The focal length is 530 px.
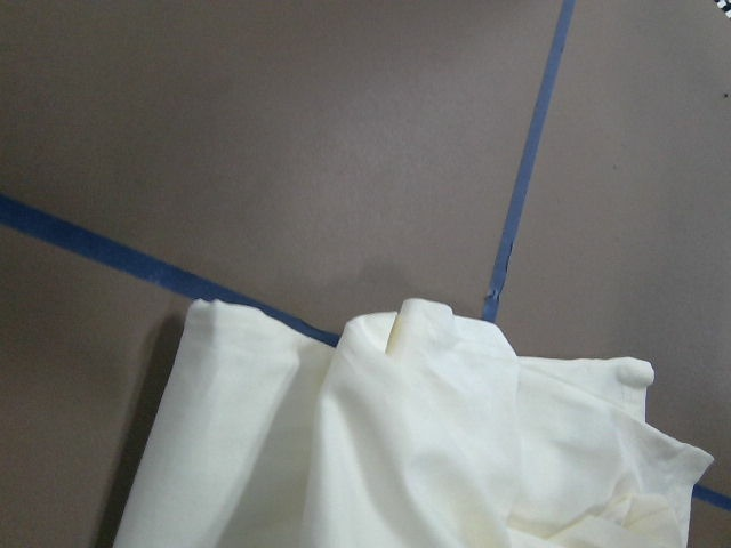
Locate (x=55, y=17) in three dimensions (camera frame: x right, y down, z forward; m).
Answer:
(-0.119, -0.099, 0.201)

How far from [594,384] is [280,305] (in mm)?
196

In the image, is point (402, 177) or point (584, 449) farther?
point (584, 449)

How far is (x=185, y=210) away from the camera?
0.711 feet

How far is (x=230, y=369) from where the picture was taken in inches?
7.84

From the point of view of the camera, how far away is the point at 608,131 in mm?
359

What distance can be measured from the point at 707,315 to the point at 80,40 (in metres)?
0.426

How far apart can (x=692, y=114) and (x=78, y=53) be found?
1.391 feet

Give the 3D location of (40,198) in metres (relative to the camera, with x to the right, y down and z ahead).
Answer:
(-0.118, -0.029, 0.192)

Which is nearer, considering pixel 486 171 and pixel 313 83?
pixel 313 83

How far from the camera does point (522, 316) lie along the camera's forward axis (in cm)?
29.8

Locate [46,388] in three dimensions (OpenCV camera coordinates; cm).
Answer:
(-11.3, 3.9, 18.7)

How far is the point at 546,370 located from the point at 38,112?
0.265m

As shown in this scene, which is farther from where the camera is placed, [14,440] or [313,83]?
[313,83]

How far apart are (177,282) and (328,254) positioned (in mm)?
67

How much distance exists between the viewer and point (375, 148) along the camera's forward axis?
10.34 inches

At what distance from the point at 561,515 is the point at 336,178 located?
0.693 ft

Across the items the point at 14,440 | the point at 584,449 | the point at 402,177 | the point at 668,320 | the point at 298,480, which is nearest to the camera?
the point at 14,440

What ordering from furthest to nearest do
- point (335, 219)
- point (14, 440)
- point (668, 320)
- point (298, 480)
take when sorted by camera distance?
point (668, 320) > point (335, 219) > point (298, 480) > point (14, 440)

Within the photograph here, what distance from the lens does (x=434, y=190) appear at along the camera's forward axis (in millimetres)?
278

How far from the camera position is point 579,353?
316 mm

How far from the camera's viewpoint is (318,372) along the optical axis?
0.216 metres

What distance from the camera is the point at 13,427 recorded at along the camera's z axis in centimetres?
18.1
